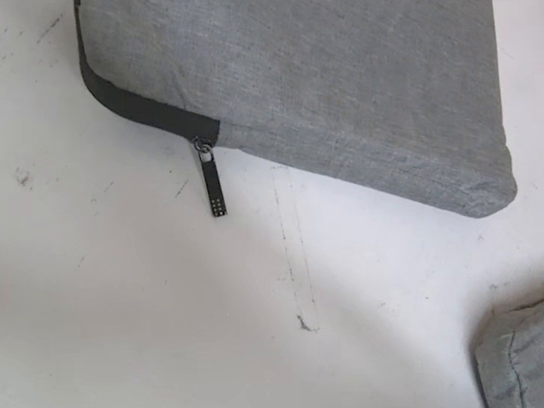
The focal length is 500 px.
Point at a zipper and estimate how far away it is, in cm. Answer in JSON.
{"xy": [204, 146], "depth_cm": 25.3}
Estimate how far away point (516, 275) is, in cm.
36.6
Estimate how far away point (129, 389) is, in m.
0.23
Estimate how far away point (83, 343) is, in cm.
22.0
